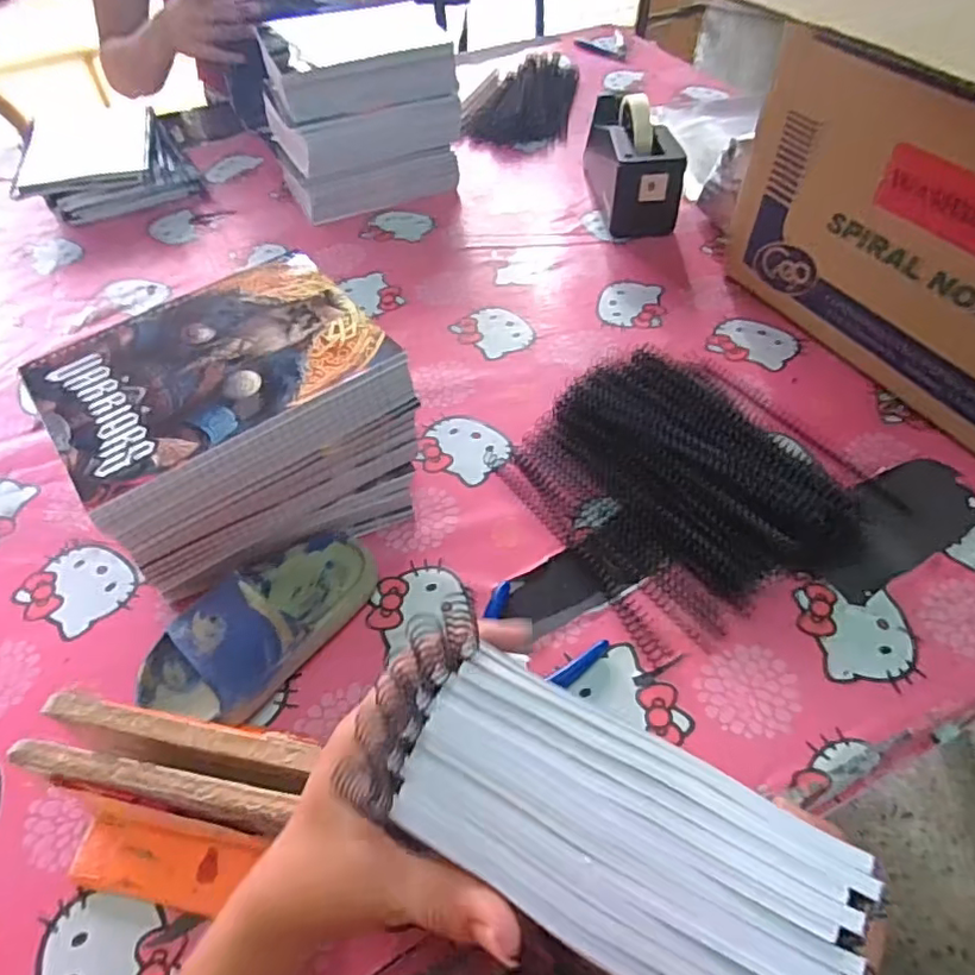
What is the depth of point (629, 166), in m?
0.777
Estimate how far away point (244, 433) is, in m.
0.411
